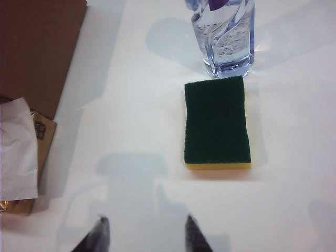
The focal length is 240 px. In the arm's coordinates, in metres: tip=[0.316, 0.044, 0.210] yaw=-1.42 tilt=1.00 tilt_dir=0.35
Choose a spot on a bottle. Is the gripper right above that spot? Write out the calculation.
Bottle: pixel (225, 36)
Where the gripper would land: (214, 227)
Offset right in the picture ~ 0.033 m
Offset up in the picture ~ 0.176 m
Picture right, in the arm's axes = (cos(yaw), sin(yaw)) = (cos(-1.42), sin(-1.42)) = (0.150, -0.989)
Picture up, in the arm's axes = (-sin(yaw), cos(yaw)) = (0.989, 0.150)
Move = offset right * picture right + offset up * picture up = 0.033 * (0.150, -0.989) + 0.176 * (0.989, 0.150) = (0.179, -0.006) m
New position = tip + move = (0.316, 0.044) + (0.179, -0.006) = (0.495, 0.038) m
Length of the move = sqrt(0.179**2 + (-0.006)**2) = 0.179 m
Lined up (within 0.02 m)? 0.179 >= 0.02, so no
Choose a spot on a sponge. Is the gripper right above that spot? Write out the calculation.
Sponge: pixel (216, 122)
Where the gripper would land: (214, 227)
Offset right in the picture ~ 0.012 m
Offset up in the picture ~ 0.107 m
Picture right, in the arm's axes = (cos(yaw), sin(yaw)) = (cos(-1.42), sin(-1.42)) = (0.150, -0.989)
Picture up, in the arm's axes = (-sin(yaw), cos(yaw)) = (0.989, 0.150)
Move = offset right * picture right + offset up * picture up = 0.012 * (0.150, -0.989) + 0.107 * (0.989, 0.150) = (0.108, 0.004) m
New position = tip + move = (0.316, 0.044) + (0.108, 0.004) = (0.424, 0.048) m
Length of the move = sqrt(0.108**2 + 0.004**2) = 0.108 m
Lined up (within 0.02 m)? 0.108 >= 0.02, so no
